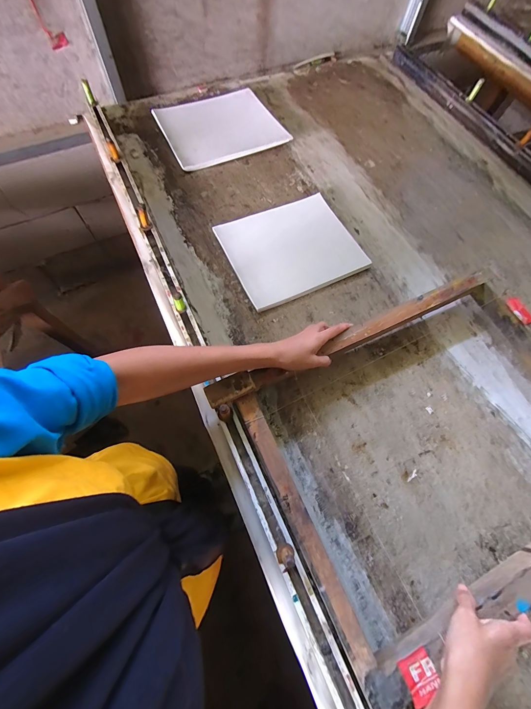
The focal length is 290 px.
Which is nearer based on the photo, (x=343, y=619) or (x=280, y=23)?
(x=343, y=619)

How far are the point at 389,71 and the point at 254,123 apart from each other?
20.49 inches

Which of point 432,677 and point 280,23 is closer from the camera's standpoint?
point 432,677

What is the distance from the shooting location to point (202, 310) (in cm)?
52.9

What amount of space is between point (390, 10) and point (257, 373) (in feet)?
5.82

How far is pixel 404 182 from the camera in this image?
67.9 cm

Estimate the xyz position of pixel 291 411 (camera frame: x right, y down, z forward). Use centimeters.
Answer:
(4.2, 9.0, 47.1)

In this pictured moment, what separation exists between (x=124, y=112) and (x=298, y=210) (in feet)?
1.65

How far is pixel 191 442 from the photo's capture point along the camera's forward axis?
1.28 meters

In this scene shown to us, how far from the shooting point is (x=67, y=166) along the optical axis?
981 mm

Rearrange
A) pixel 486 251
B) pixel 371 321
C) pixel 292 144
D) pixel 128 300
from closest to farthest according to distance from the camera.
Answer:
pixel 371 321, pixel 486 251, pixel 292 144, pixel 128 300

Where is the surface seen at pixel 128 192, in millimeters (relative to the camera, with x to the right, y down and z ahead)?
(-276, -326, 576)

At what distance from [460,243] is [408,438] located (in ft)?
1.46

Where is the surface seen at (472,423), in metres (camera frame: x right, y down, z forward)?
(0.340, 0.113, 0.491)

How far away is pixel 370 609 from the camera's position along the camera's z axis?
1.271ft

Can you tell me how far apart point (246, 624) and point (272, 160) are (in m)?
1.49

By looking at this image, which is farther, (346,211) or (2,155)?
(2,155)

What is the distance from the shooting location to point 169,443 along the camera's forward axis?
1279mm

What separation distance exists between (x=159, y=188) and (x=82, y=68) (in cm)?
63.3

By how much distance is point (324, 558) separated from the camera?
364mm

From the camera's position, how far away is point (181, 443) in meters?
1.28

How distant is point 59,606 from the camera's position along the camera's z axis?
0.510 ft

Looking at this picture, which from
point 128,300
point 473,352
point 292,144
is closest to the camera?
point 473,352
